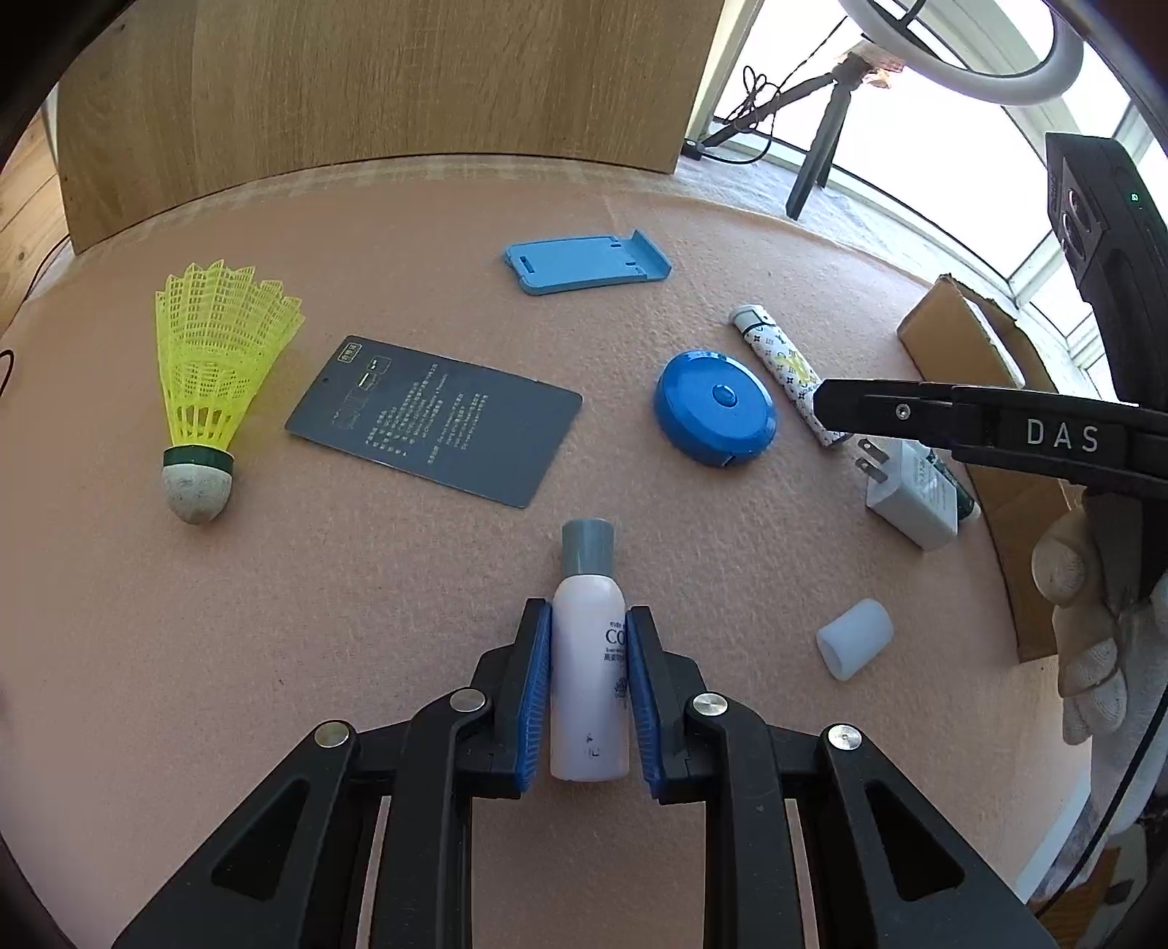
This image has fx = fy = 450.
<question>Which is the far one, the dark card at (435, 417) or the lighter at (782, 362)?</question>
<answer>the lighter</answer>
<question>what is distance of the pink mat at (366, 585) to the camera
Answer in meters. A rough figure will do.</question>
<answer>0.12 meters</answer>
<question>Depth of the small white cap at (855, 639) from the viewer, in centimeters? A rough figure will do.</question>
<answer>13 centimeters</answer>
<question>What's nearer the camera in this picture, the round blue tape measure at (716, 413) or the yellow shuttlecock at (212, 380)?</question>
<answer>the yellow shuttlecock</answer>
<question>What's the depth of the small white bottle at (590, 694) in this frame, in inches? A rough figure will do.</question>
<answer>4 inches</answer>
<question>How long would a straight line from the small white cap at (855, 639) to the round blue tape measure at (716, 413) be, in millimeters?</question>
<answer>98 millimeters</answer>
